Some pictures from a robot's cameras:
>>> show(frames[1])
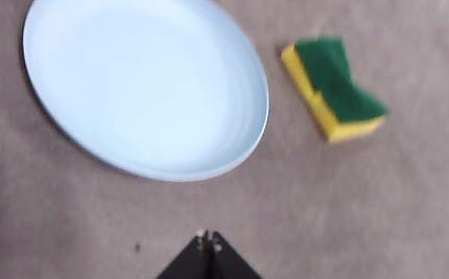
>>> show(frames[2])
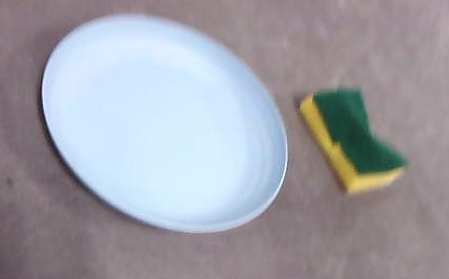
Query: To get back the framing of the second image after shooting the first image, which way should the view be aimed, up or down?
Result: Up
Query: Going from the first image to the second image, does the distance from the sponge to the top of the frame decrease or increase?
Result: Increase
